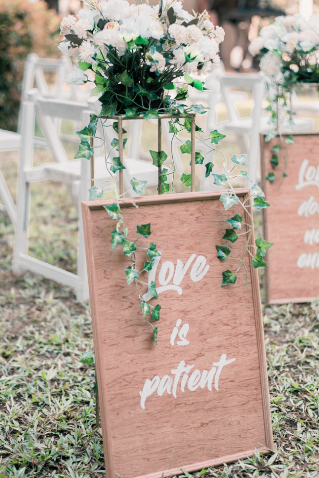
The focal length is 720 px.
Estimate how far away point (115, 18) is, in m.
1.982
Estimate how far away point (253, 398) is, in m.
2.200
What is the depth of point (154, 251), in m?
2.048
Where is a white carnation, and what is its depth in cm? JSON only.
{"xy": [111, 39], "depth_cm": 191.0}
